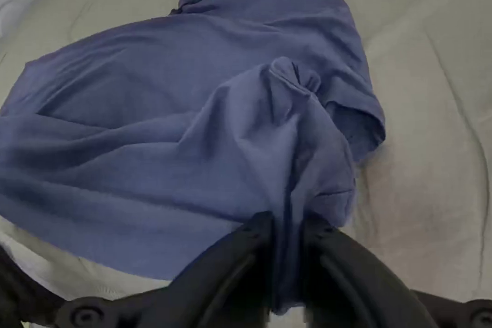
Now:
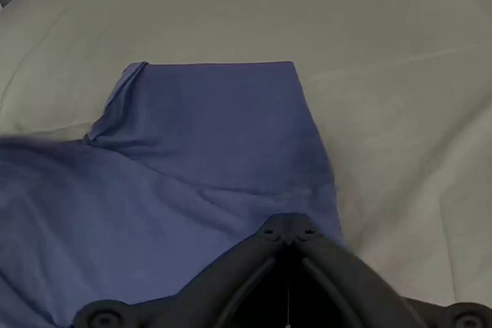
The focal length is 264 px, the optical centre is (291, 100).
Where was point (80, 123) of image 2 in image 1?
[159, 16]
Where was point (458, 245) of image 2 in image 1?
[444, 44]
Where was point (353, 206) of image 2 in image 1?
[366, 21]
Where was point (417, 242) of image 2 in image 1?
[413, 39]
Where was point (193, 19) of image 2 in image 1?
out of view
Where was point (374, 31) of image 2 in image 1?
out of view
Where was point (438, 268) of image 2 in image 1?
[431, 54]
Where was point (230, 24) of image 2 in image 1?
out of view
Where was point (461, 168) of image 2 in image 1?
[440, 8]
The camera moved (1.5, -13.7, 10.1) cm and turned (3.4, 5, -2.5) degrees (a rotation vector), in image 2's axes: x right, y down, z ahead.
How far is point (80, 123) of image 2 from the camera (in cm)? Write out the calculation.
Match in image 1: (159, 16)
Lens distortion: too large to triangulate
Depth ≈ 23.0 cm
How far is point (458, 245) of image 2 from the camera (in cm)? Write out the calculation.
Match in image 1: (444, 44)
Lens distortion: too large to triangulate
Depth ≈ 14.3 cm
